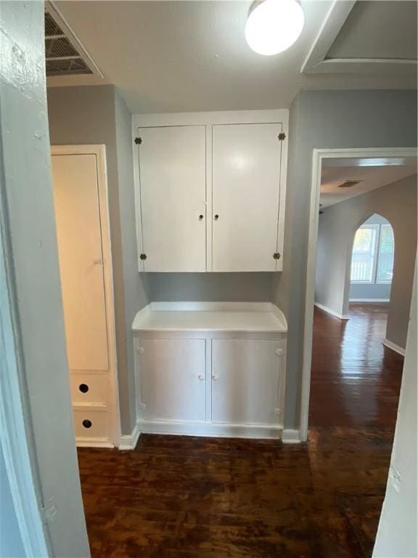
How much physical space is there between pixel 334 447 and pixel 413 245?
2796 millimetres

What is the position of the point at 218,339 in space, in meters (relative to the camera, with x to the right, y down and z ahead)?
(0.07, 0.46, 1.72)

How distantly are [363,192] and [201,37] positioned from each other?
165 inches

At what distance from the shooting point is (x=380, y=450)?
1.66 metres

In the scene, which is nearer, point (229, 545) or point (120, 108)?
point (229, 545)

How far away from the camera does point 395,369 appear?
9.02ft

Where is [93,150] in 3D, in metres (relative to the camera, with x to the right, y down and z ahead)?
(-0.73, -0.82, 1.46)

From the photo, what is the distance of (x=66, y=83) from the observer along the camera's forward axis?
1.41 meters

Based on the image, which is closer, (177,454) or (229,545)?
(229,545)

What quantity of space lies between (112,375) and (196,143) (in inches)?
70.9

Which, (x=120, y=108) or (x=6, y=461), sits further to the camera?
(x=120, y=108)

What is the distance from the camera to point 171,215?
178 centimetres

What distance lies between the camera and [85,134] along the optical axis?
146 cm

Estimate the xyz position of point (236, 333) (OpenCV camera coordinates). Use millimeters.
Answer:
(208, 403, 1703)

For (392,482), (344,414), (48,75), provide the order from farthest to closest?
(344,414) > (48,75) > (392,482)

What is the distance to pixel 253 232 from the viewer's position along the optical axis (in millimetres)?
1779

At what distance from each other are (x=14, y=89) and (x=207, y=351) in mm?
1631

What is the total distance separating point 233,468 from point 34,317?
169cm

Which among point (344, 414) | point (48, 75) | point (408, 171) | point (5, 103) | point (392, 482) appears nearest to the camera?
point (5, 103)

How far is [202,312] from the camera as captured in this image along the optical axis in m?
2.13

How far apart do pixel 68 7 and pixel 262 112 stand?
1198mm

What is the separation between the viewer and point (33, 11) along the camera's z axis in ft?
1.42

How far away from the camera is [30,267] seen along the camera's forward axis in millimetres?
431
